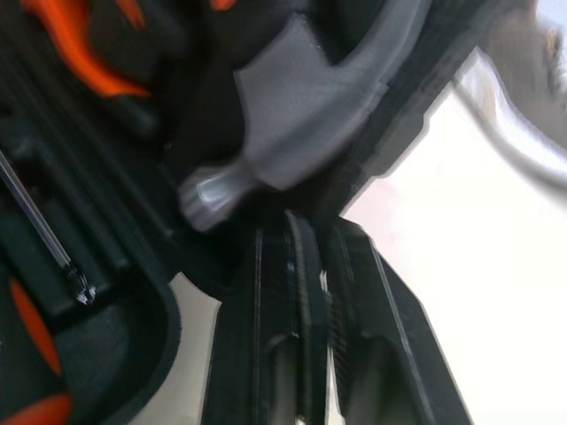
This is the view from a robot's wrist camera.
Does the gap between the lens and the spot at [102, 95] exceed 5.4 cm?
yes

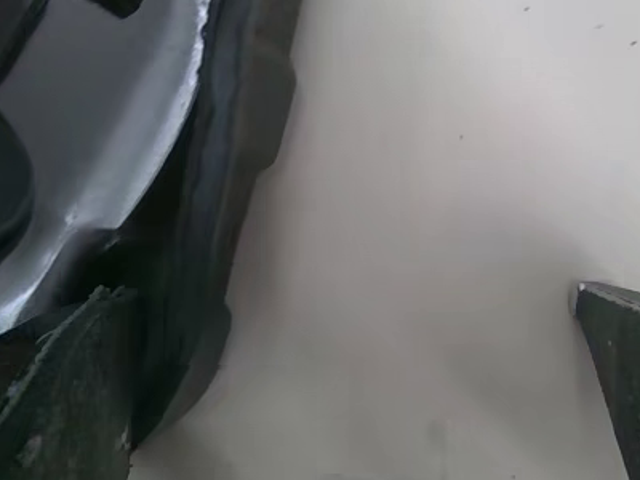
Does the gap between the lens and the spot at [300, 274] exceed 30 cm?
no

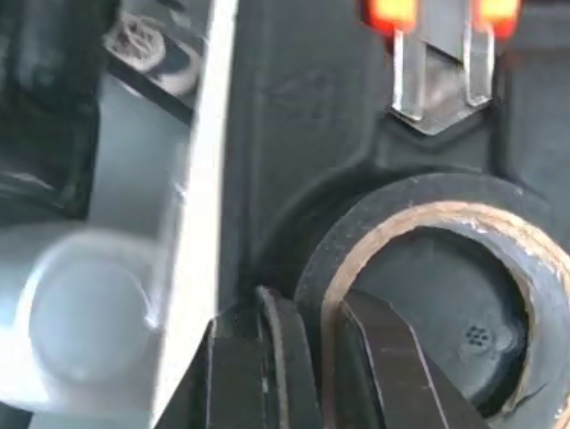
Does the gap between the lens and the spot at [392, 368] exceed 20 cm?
no

